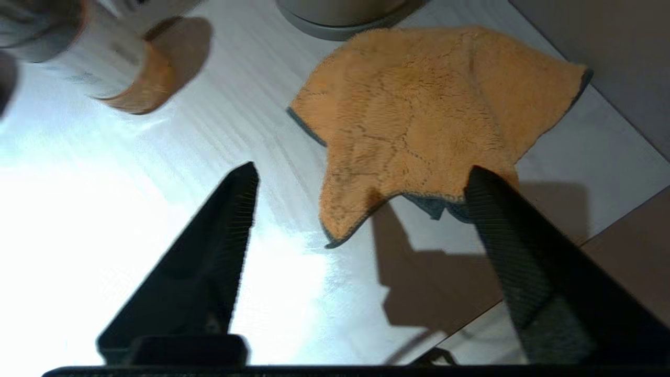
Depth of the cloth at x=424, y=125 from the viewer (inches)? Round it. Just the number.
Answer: 8
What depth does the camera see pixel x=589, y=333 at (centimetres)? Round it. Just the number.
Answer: 6
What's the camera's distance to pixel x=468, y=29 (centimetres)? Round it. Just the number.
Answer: 21
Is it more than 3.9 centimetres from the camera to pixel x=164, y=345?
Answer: Yes
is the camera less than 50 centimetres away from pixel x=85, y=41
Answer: Yes
